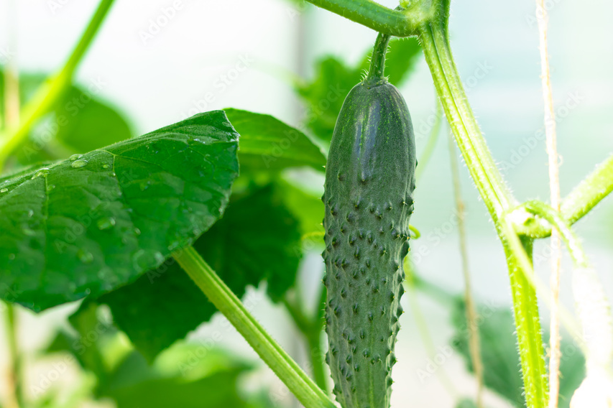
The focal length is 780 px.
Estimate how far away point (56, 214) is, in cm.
19.4
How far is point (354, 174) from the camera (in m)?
0.210
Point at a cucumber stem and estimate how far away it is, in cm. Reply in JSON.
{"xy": [379, 57], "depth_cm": 21.8}
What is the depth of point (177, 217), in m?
0.191
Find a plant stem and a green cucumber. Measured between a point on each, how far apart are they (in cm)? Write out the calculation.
Plant stem: pixel (462, 116), depth ≈ 20.7 cm
Green cucumber: pixel (366, 240), depth ≈ 21.0 cm
Gap in the image plane ≈ 4.1 cm
Depth gap = 21.0 - 20.7 = 0.3 cm
Distance = sqrt(gap in the image plane^2 + depth gap^2) = sqrt(4.1^2 + 0.3^2) = 4.1 cm
